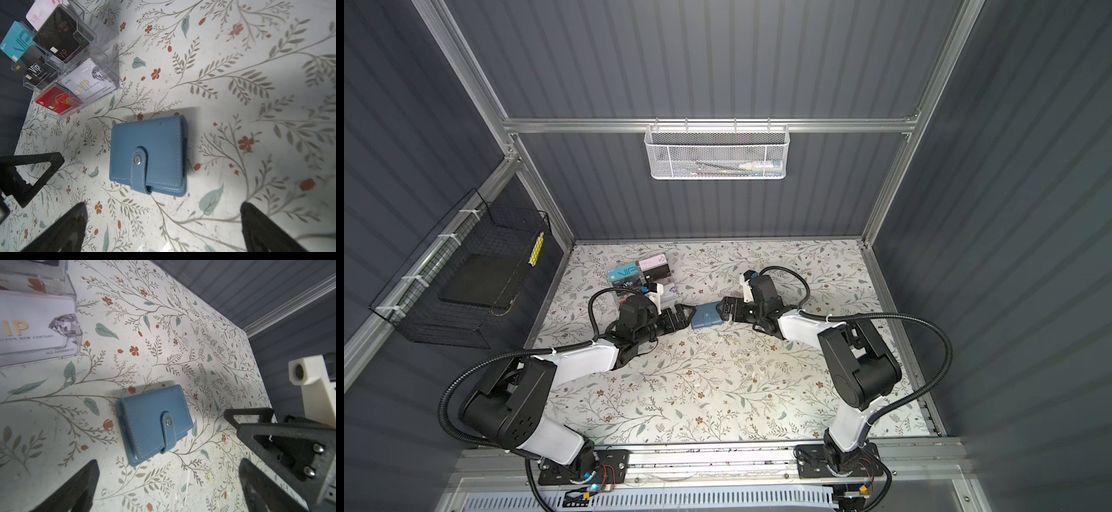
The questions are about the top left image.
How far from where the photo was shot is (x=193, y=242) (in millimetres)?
152

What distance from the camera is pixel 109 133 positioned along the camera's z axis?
0.250m

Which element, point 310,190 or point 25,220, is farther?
point 25,220

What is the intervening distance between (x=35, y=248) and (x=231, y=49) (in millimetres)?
200

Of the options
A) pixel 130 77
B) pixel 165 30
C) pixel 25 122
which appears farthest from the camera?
pixel 25 122

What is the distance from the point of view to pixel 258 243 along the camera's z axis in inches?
3.37

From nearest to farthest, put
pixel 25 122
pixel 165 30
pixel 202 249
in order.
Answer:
pixel 202 249 → pixel 165 30 → pixel 25 122

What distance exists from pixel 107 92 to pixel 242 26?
0.707ft

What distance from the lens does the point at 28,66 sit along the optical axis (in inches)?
11.13

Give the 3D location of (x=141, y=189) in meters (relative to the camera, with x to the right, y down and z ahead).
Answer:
(-0.031, 0.066, 0.176)

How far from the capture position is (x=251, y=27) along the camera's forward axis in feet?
0.522

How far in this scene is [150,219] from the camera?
181 millimetres

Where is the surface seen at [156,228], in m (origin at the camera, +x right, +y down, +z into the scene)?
(-0.013, 0.105, 0.175)

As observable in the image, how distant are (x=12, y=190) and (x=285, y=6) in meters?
0.357

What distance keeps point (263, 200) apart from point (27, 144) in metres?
0.565

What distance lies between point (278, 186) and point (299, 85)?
79mm

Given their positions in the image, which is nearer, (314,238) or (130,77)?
(314,238)

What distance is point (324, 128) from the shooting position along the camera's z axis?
0.118m

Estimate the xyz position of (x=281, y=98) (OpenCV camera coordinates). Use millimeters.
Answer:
(97, -22, 135)

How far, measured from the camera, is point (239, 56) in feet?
0.528

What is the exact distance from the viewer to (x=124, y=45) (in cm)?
27.4

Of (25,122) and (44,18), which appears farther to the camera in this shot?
(25,122)
